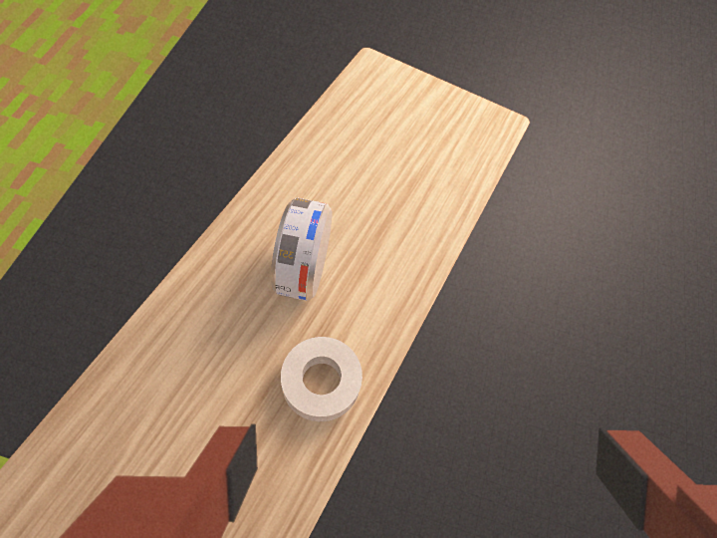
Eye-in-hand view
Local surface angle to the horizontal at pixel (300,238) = 19°
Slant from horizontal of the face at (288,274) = 61°
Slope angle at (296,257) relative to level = 39°
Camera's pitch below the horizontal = 61°
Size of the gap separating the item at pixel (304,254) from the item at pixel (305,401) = 32mm
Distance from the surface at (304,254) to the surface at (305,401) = 116mm
